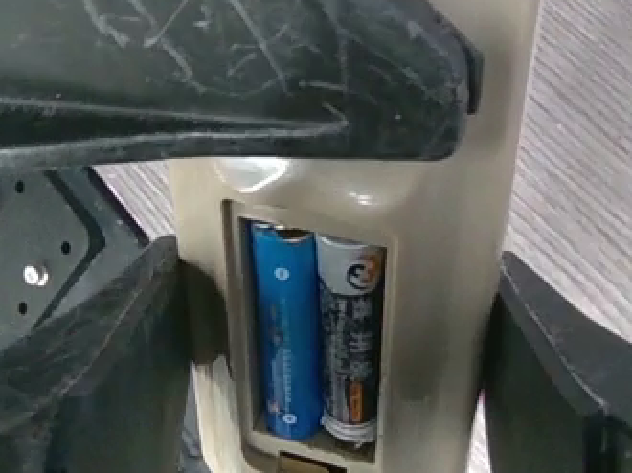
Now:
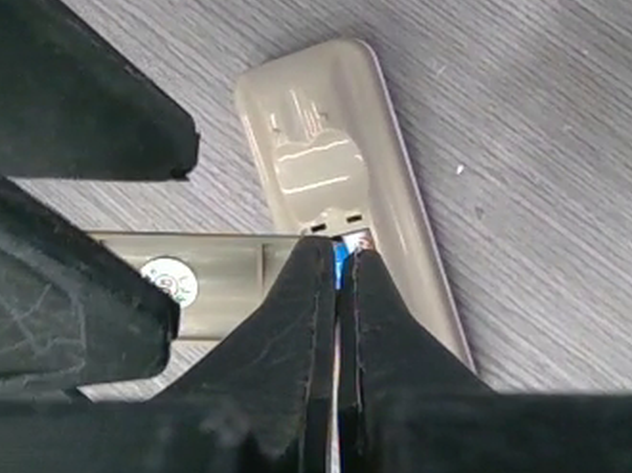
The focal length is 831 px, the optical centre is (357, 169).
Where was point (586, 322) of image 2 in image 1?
out of view
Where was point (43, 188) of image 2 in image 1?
hidden
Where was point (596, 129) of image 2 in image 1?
out of view
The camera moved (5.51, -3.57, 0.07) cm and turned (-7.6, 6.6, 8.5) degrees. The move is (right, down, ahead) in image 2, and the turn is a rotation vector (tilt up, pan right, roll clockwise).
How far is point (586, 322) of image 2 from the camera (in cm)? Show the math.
In image 1: out of view, so can't triangulate
Estimated depth: about 26.4 cm
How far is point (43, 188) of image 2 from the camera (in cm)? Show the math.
In image 1: hidden, so can't triangulate
Estimated depth: about 32.7 cm
